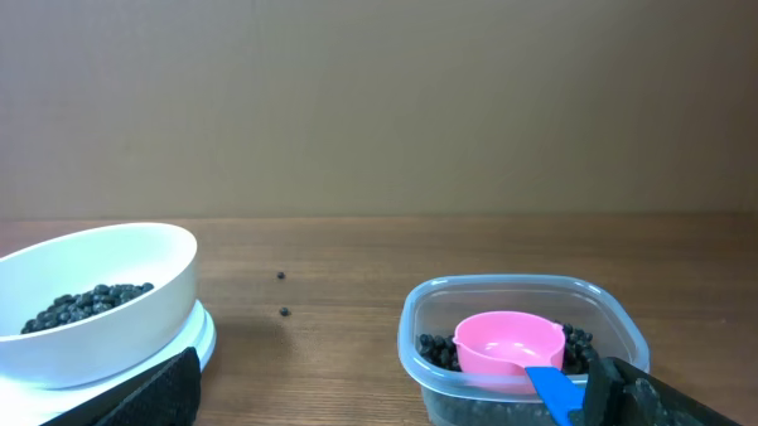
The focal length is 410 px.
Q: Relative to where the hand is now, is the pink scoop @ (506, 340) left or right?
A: For the pink scoop @ (506, 340), it's right.
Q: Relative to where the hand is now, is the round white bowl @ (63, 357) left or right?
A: For the round white bowl @ (63, 357), it's left.
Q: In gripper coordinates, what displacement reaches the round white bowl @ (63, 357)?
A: Move the gripper 0.216m left, 0.113m down and 0.127m forward.
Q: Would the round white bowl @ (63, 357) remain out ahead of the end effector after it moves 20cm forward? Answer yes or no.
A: no
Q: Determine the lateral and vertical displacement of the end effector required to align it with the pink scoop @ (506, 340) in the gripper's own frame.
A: The in-plane displacement from the gripper axis to the pink scoop @ (506, 340) amounts to 0.077m right and 0.128m down.
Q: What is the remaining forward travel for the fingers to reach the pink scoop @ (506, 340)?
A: Approximately 0.164m.
